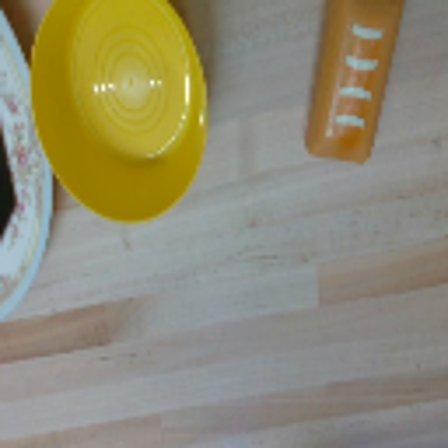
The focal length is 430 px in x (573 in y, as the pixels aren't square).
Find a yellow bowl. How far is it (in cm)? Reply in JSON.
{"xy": [120, 106], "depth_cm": 30.9}
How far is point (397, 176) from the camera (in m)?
0.34
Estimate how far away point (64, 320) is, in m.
0.37
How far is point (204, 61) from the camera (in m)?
0.30
